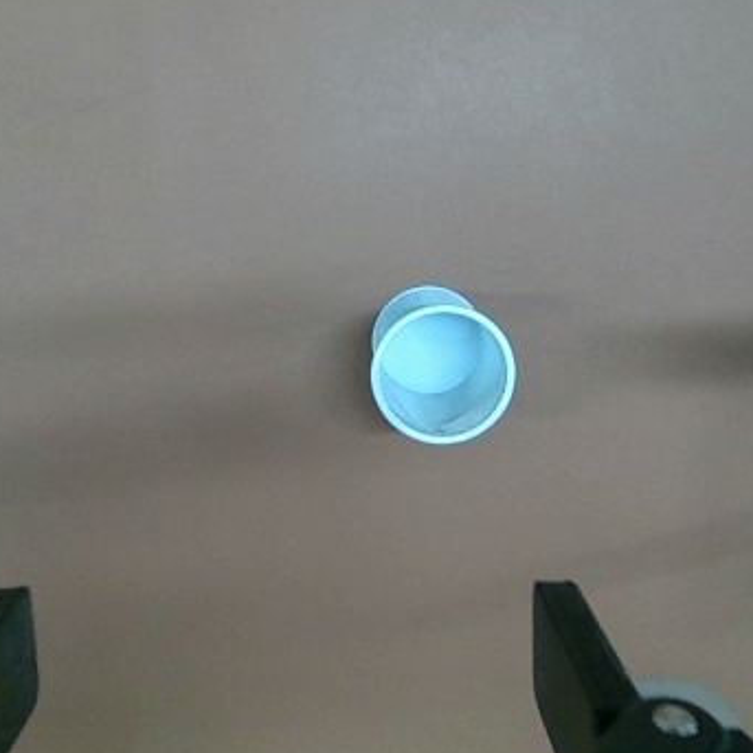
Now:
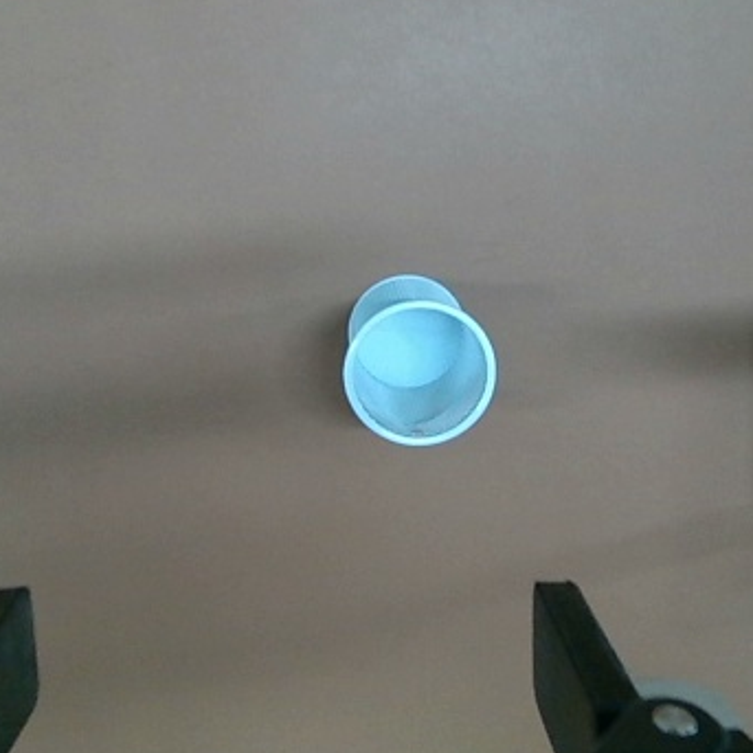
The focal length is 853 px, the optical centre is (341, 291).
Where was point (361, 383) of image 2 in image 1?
[386, 386]
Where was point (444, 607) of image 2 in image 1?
[464, 609]
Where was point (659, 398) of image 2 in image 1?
[670, 405]
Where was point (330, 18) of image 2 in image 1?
[356, 44]
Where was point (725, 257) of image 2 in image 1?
[731, 269]
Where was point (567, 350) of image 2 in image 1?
[581, 358]
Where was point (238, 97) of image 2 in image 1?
[269, 118]
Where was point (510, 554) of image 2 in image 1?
[528, 557]
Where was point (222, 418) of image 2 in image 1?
[251, 423]
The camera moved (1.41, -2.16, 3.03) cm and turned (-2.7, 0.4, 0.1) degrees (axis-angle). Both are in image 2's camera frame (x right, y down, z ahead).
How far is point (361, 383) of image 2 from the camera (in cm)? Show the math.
In image 1: (386, 386)
Lens distortion: small
Without the rotation = (386, 386) rotated by (2.7, -0.4, -0.1) degrees = (380, 345)
Shift in y = 345 − 383 = -38 px
Pixels from centre = 345 − 291 = 54 px
Depth = (focal length × move down − pixels from centre × move ahead) ÷ shift = (853 × (-2.16) − 54 × 3.03) ÷ (-38) = (-1842.48 − 163.62) ÷ (-38) = -2006.1 ÷ (-38) = 52.8 cm
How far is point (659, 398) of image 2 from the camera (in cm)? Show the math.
In image 1: (670, 405)
Lens distortion: small
Without the rotation = (670, 405) rotated by (2.7, -0.4, -0.1) degrees = (662, 364)
Shift in y = 364 − 398 = -34 px
Pixels from centre = 364 − 291 = 73 px
Depth = (focal length × move down − pixels from centre × move ahead) ÷ shift = (853 × (-2.16) − 73 × 3.03) ÷ (-34) = (-1842.48 − 221.19) ÷ (-34) = -2063.67 ÷ (-34) = 60.7 cm
